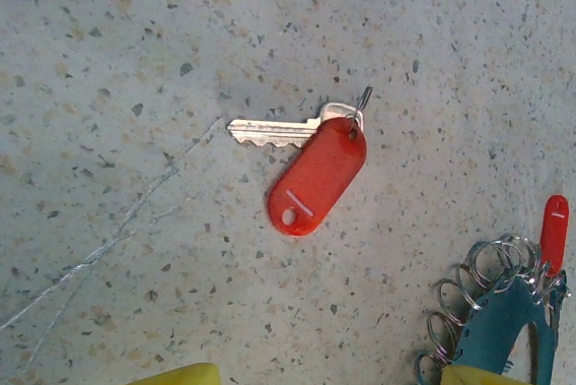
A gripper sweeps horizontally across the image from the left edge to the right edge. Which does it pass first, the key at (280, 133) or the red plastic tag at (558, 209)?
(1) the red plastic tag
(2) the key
2
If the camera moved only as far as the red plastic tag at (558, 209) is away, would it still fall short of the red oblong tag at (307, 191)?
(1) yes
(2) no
2
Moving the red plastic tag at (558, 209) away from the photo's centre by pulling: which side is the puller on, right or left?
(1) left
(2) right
2
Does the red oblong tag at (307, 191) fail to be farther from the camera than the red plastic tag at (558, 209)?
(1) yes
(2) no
1
